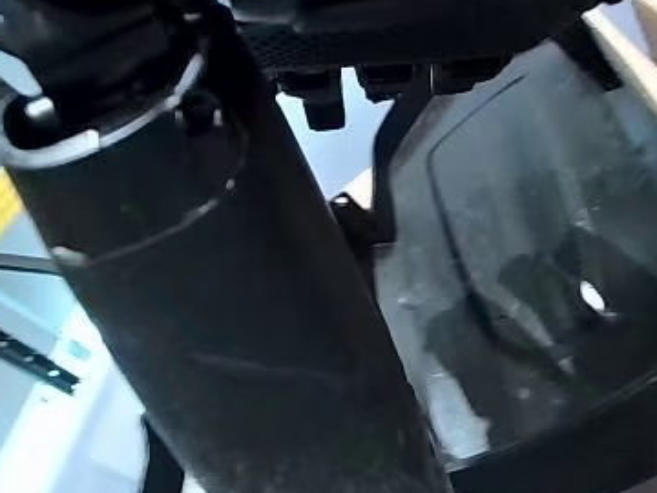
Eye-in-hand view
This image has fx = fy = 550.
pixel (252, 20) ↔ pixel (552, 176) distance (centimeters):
19
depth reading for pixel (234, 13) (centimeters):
6
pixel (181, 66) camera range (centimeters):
6
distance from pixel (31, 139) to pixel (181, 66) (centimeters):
2
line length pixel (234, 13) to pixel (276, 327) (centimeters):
4
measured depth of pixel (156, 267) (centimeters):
6
